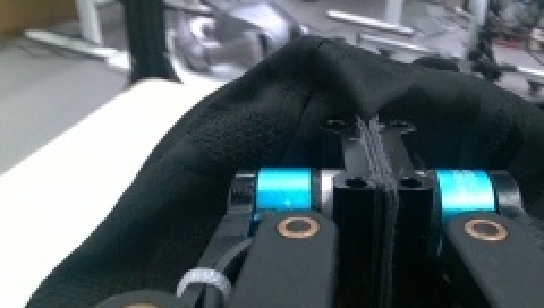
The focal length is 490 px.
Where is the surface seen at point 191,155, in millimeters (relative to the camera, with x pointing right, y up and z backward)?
(-19, 0, -122)

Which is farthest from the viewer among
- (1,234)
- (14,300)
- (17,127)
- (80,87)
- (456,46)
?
(456,46)

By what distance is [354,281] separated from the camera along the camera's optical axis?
9.0 cm

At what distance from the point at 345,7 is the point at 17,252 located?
3028 mm

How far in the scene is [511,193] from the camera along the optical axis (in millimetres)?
88

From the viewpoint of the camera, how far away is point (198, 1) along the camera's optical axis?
3.11m

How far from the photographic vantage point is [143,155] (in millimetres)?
529

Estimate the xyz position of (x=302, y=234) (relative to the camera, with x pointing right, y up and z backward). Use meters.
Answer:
(0.005, -0.012, -0.074)

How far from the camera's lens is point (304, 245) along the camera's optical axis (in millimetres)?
71

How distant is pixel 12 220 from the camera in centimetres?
44.1

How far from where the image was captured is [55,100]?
6.490 ft

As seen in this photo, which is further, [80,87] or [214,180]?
[80,87]

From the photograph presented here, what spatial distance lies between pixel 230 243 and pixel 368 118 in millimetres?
53

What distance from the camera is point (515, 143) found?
0.12 m

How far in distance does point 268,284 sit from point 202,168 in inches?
2.39

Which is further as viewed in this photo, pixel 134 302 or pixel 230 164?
pixel 230 164

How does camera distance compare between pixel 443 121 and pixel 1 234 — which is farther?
pixel 1 234

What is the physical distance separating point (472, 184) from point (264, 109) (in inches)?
2.33

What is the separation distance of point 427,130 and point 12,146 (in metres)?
1.81

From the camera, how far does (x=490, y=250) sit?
0.07 m

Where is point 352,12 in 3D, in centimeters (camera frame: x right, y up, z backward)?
(51.8, 90.4, -309.1)

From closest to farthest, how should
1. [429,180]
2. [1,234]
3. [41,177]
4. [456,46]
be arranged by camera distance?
[429,180]
[1,234]
[41,177]
[456,46]

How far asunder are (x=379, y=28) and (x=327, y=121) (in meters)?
2.88
